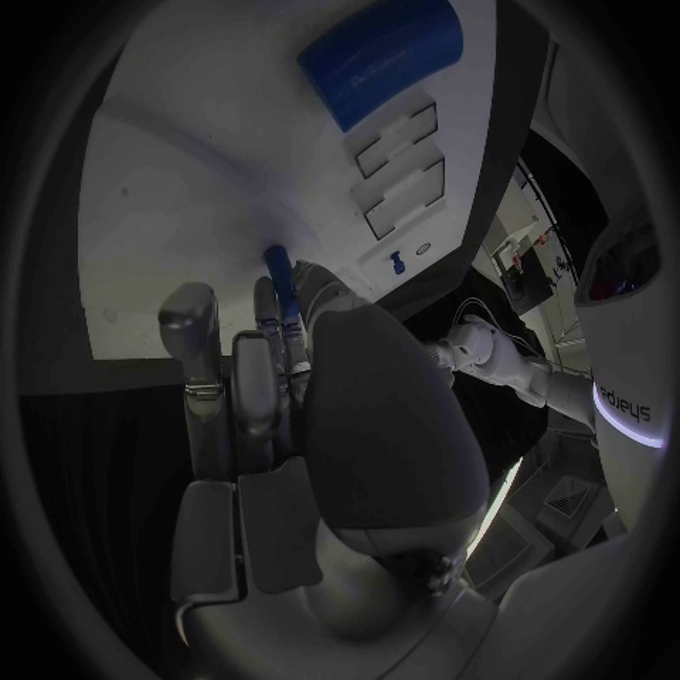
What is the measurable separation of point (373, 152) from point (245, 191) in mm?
71

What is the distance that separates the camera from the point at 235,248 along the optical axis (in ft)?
0.35

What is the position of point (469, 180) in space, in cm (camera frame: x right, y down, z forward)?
(13.7, -13.0, 14.0)

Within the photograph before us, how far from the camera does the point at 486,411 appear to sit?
3.413 feet

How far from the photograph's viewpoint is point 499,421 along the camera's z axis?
1003mm

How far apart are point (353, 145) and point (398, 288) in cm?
28.6

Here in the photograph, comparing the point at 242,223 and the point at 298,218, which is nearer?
the point at 242,223

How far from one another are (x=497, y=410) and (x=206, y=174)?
160.1 cm

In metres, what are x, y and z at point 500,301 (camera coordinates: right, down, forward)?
(1.193, -0.221, 1.058)

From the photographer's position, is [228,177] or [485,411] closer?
[228,177]

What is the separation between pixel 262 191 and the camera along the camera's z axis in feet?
0.29

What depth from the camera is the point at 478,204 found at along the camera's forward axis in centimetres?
18.5

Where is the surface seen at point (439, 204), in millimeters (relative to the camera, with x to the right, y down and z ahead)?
(107, -110, 159)

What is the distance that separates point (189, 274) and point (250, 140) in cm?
7.7

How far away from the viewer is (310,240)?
135 mm

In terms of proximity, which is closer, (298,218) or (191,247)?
(191,247)

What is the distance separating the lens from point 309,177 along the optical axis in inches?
3.83

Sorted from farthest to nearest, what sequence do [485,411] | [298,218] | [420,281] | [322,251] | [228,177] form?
[485,411], [420,281], [322,251], [298,218], [228,177]

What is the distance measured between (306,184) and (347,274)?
0.12m

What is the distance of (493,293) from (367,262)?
4.659 ft

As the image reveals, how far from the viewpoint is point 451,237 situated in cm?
23.9

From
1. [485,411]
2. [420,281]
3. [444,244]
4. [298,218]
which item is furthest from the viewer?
[485,411]

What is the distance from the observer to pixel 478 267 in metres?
1.17
